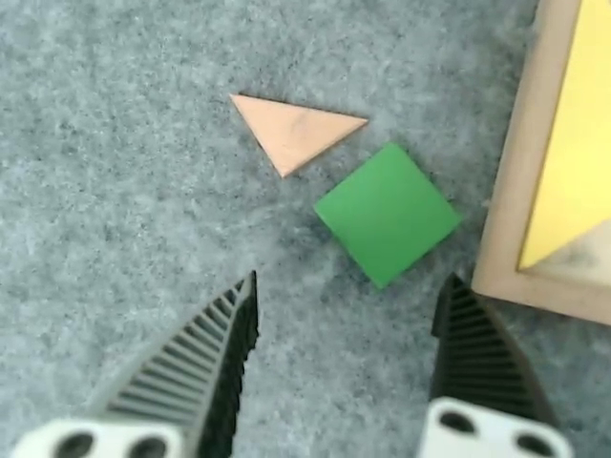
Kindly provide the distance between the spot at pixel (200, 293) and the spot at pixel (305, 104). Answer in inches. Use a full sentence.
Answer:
The vector from the spot at pixel (200, 293) to the spot at pixel (305, 104) has a length of 3.1 in.
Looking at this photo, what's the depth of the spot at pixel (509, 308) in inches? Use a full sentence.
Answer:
The range from the camera to the spot at pixel (509, 308) is 5.6 in.
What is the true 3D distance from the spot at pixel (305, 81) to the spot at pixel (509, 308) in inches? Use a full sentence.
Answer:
The distance from the spot at pixel (305, 81) to the spot at pixel (509, 308) is 4.1 in.
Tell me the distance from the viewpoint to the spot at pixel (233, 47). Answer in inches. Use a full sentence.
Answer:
Along the camera's viewing axis, the spot at pixel (233, 47) is 6.2 in out.
